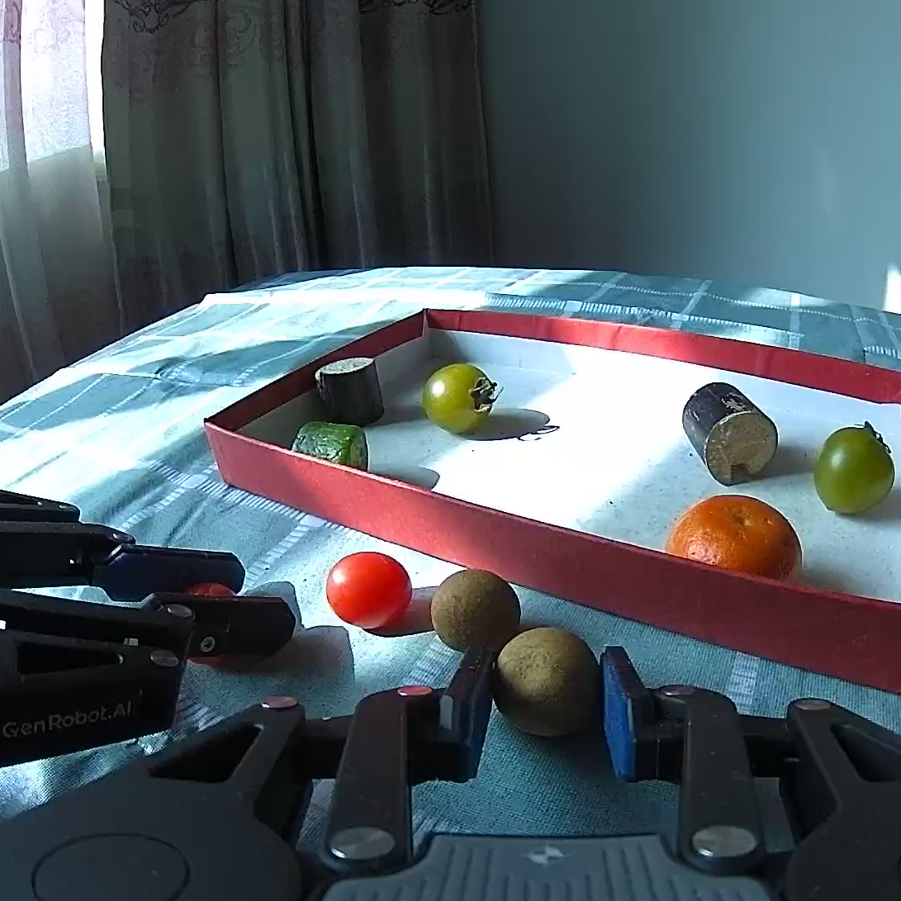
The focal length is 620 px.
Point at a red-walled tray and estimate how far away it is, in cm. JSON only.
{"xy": [837, 633], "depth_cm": 15.6}
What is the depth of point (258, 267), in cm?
90.6
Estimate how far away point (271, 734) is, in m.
0.075
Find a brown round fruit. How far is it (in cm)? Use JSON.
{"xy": [548, 673], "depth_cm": 13.3}
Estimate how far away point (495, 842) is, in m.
0.057
